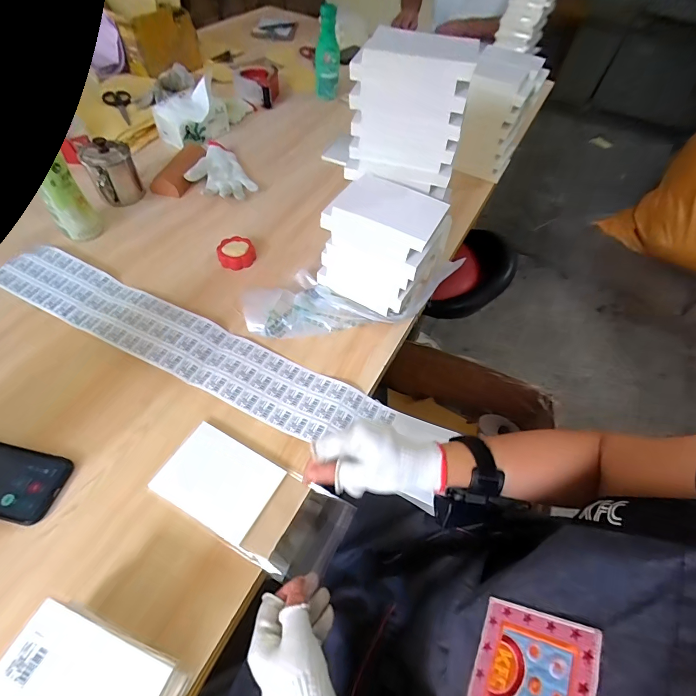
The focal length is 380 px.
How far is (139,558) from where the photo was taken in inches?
16.22

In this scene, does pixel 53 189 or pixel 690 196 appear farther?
pixel 690 196

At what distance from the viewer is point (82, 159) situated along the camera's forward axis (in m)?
0.72

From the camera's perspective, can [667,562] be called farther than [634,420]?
No

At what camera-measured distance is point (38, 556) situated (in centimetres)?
41.3

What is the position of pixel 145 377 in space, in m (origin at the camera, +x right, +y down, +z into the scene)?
(-0.293, 0.042, 0.544)

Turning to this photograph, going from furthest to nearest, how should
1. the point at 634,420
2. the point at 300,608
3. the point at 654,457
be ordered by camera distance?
the point at 634,420 → the point at 300,608 → the point at 654,457

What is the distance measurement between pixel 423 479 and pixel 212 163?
82.5 centimetres

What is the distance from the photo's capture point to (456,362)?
104.2 centimetres

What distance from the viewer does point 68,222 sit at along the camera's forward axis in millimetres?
672

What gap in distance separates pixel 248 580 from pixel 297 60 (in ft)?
5.15

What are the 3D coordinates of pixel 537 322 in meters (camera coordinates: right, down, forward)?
(0.875, -0.116, 1.742)

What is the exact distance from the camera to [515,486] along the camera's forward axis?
1.301ft

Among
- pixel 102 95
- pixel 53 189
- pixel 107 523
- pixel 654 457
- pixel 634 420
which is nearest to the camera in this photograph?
pixel 654 457

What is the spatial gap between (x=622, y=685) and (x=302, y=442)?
0.37 metres

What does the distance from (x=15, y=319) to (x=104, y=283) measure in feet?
0.45

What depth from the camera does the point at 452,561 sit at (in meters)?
0.46

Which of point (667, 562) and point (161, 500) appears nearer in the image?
point (667, 562)

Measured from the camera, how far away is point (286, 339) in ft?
1.94

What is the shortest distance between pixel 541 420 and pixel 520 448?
696 mm

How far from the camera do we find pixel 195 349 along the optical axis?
22.57 inches

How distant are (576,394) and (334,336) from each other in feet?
4.73

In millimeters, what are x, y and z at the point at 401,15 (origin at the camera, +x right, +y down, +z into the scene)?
(251, -1563, 1775)
